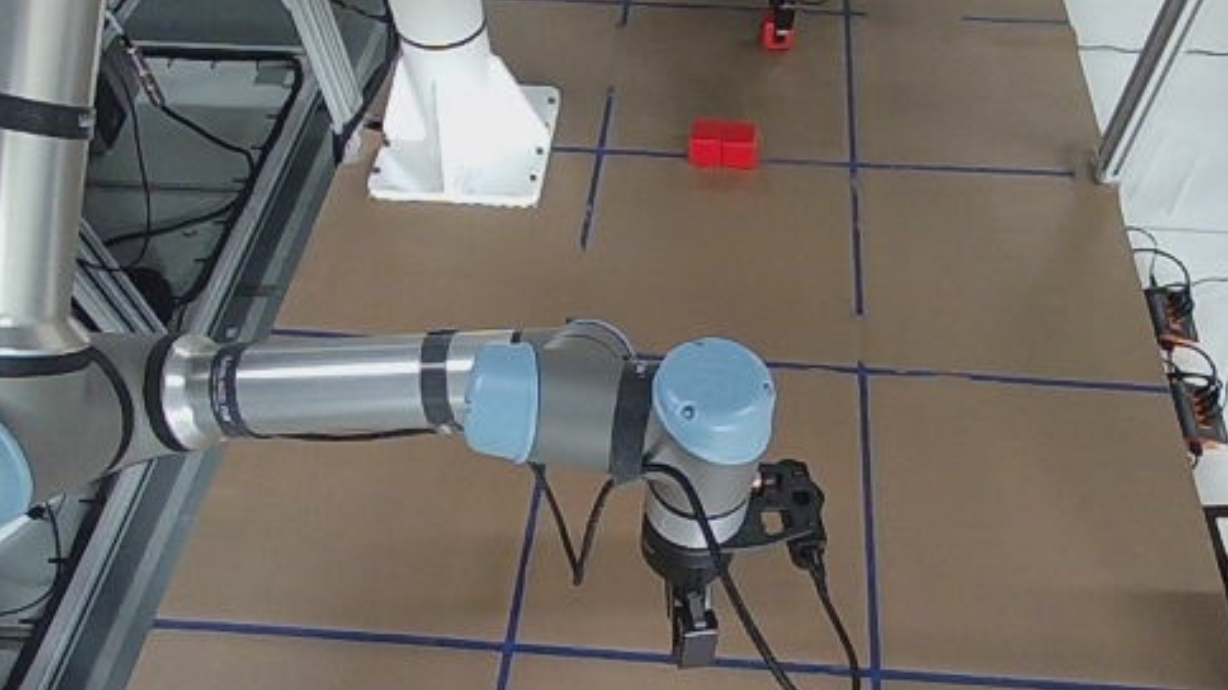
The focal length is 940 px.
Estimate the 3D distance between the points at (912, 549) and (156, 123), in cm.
250.0
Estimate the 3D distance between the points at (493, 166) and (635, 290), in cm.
32.6
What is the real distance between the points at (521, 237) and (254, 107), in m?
1.70
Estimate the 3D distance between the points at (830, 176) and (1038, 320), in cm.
38.7
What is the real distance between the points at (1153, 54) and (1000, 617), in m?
0.80
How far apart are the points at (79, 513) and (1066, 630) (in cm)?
187.7
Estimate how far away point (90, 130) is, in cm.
59.7
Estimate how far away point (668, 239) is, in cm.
136.9
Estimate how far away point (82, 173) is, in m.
0.60
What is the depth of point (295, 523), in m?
1.11
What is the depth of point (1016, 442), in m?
1.18
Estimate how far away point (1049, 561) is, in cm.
108.5
